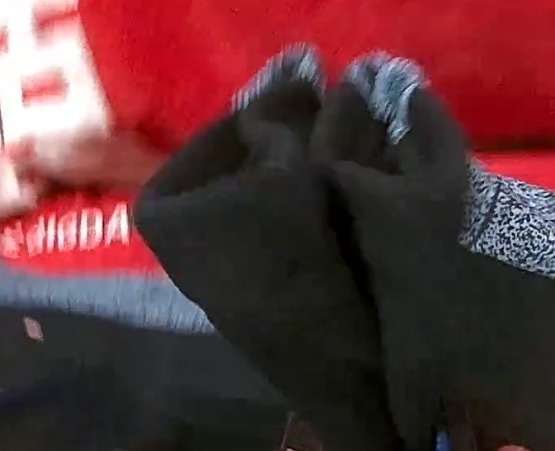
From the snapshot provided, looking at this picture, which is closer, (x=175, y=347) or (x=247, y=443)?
(x=247, y=443)

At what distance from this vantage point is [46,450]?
0.323 metres

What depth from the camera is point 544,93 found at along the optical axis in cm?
25.0

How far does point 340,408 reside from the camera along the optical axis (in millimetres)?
83

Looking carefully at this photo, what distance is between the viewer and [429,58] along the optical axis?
0.260 meters

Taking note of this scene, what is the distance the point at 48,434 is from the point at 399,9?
14.45 inches

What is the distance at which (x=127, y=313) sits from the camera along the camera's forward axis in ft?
1.180

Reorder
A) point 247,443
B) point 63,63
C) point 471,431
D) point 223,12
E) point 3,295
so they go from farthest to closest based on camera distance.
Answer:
point 3,295 > point 63,63 > point 223,12 > point 247,443 > point 471,431

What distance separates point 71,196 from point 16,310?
0.155 m

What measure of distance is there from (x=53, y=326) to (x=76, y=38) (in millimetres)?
220

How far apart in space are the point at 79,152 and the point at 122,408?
0.729ft

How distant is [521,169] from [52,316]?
14.45 inches

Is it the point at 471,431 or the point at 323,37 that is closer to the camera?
the point at 471,431

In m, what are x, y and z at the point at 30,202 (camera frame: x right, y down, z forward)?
(-0.288, -0.027, 0.540)

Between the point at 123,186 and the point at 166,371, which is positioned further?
the point at 123,186

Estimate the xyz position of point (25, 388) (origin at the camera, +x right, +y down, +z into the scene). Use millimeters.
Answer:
(-211, 126, 362)

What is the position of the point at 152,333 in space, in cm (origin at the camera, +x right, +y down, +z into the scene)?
(-8.9, 7.4, 34.5)

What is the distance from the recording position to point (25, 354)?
1.239 ft

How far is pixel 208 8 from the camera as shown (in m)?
0.305

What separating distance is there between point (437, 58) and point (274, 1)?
0.101 meters

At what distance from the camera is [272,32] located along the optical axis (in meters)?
0.295

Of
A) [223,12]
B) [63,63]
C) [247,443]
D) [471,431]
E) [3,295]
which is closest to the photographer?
[471,431]

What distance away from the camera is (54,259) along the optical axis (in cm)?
47.2
